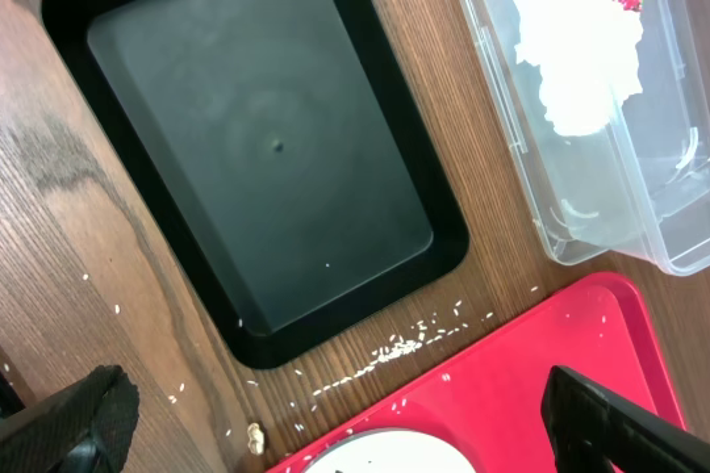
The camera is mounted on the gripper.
Compared with the spot now at the image centre, does the red tray at pixel column 472, row 402 slip out of the picture later or earlier when the camera turns left?
A. earlier B. later

A.

Poking the black tray at pixel column 247, row 93 so it moves toward the image's vertical centre line: left or right side?
A. right B. left

B.

